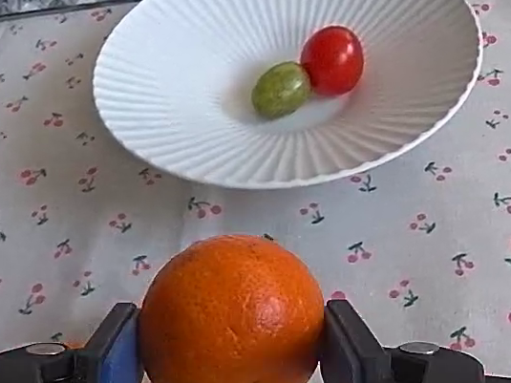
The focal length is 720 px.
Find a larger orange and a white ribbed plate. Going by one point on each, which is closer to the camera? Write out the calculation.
Larger orange: pixel (229, 329), depth ≈ 12.0 cm
White ribbed plate: pixel (176, 74), depth ≈ 41.9 cm
Depths: 12.0 < 41.9
Closer to the camera: larger orange
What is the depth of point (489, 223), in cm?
32.1
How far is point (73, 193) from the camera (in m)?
0.399
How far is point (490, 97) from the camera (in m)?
0.381
